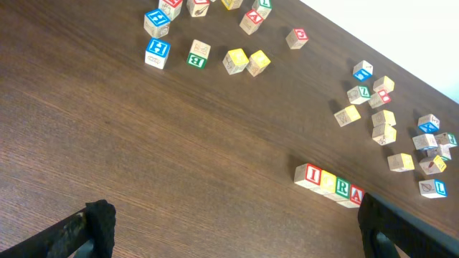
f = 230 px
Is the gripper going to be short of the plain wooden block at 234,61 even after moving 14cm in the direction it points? Yep
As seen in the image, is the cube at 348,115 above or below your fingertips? Above
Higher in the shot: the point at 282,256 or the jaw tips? The jaw tips
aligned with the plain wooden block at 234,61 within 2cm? Yep
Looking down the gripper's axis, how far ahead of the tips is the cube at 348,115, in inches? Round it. Approx. 14in
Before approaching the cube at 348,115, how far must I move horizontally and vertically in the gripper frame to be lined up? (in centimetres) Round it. 23cm right / 11cm down
